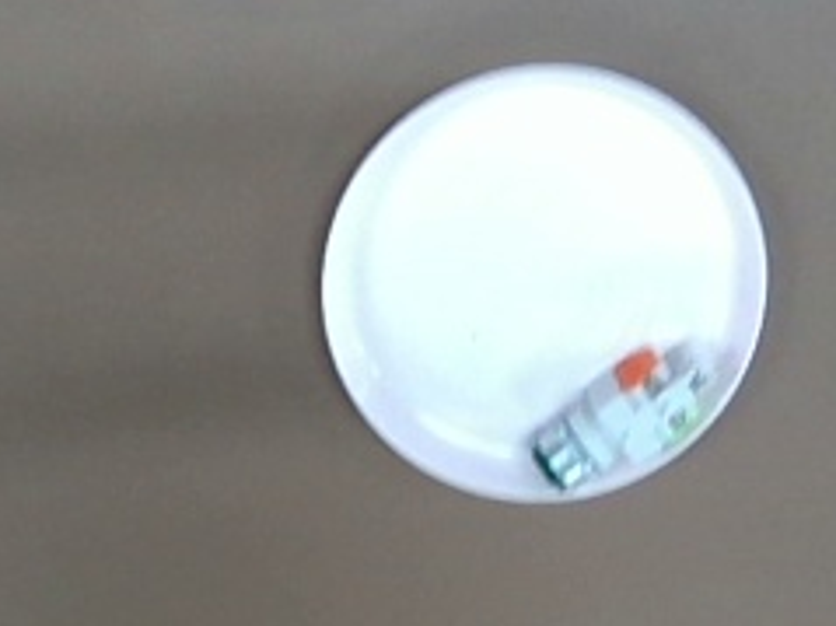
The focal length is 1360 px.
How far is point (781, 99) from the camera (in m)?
0.555
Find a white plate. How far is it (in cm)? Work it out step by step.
Position in the image: (547, 225)
Endpoints: (323, 283), (764, 283)
Apparent size = 764 - 323 = 441 px
Actual size ≈ 18.5 cm
Depth = focal length * actual size / apparent size = 1360 * 18.5 / 441 = 57.1 cm
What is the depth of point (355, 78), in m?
0.561
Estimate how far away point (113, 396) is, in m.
0.606
